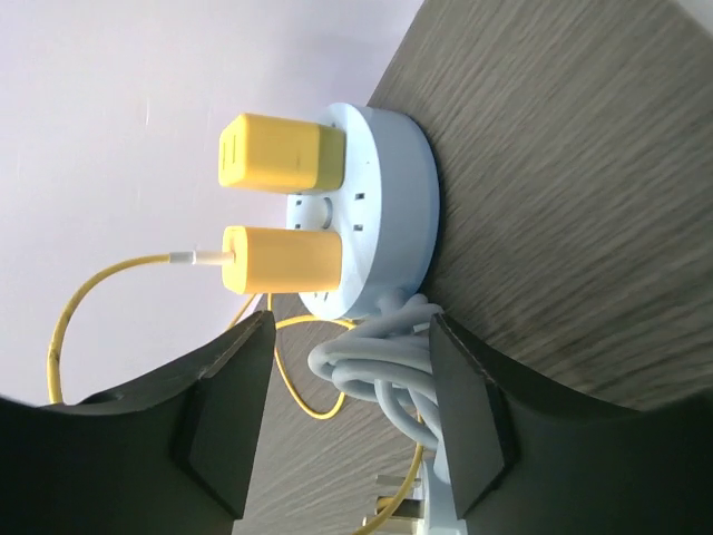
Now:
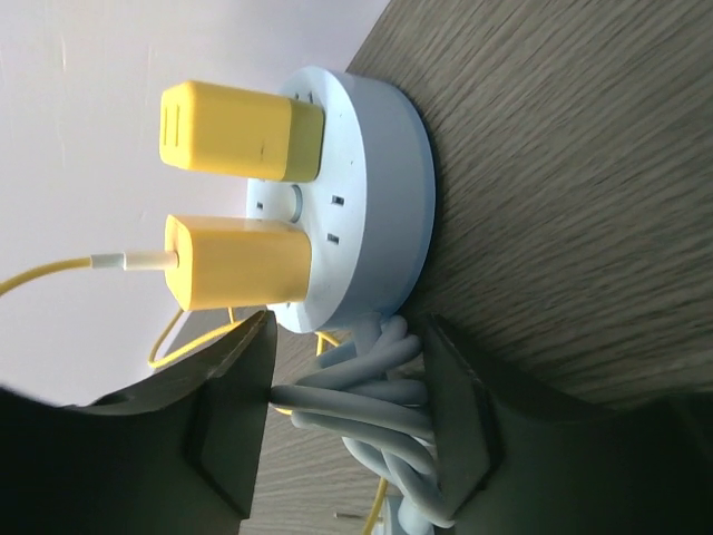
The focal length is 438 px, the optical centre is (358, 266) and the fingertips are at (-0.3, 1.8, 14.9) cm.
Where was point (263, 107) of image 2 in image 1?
[298, 131]
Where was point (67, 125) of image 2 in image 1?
[147, 165]
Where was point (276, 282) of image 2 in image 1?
[315, 271]
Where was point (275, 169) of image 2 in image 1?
[308, 179]
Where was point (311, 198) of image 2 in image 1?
[339, 203]
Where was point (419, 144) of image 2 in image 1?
[424, 155]
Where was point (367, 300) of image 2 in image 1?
[387, 280]
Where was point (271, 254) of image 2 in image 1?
[310, 248]
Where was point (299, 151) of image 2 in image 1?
[326, 164]
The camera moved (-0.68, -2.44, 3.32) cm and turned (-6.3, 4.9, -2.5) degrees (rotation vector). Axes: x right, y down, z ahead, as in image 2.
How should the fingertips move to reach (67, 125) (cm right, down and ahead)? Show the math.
In image 1: (147, 165)
Lens distortion: small
Without the rotation = (147, 165) rotated by (6.3, -4.9, 2.5) degrees = (96, 96)
Parallax in x = 96 - 67 = 29 px
Pixels from centre = 96 - 358 = -262 px
Depth = (focal length * move right - pixels from centre * move ahead) / parallax = (438 * (-0.68) - (-262) * 3.32) / 29 = (-297.84 - (-869.84)) / 29 = 572 / 29 = 19.7 cm
Right of the camera: about -13.3 cm
Down from the camera: about -6.5 cm
Offset = (right, down, depth) - fingertips = (-13.3, -6.5, 19.7) - (-0.3, 1.8, 14.9) = (-13.0, -8.3, 4.8) cm
If I closed now, would that point be between the fingertips? no
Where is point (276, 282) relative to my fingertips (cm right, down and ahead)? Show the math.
In image 1: (315, 271)
Lens distortion: small
Without the rotation = (315, 271) rotated by (6.3, -4.9, 2.5) degrees = (277, 220)
Parallax in y = 220 - 282 = -62 px
Pixels from centre = 220 - 266 = -46 px
Depth = (focal length * move down - pixels from centre * move ahead) / parallax = (438 * (-2.44) - (-46) * 3.32) / (-62) = (-1068.72 - (-152.72)) / (-62) = -916 / (-62) = 14.8 cm
Right of the camera = (x - centre x) * depth / focal length = (276 - 358) * 14.8 / 438 = -2.8 cm
Down from the camera = (y - centre y) * depth / focal length = (282 - 266) * 14.8 / 438 = 0.5 cm
Offset = (right, down, depth) - fingertips = (-2.8, 0.5, 14.8) - (-0.3, 1.8, 14.9) = (-2.5, -1.3, -0.1) cm
If I closed now, would that point be between the fingertips? maybe
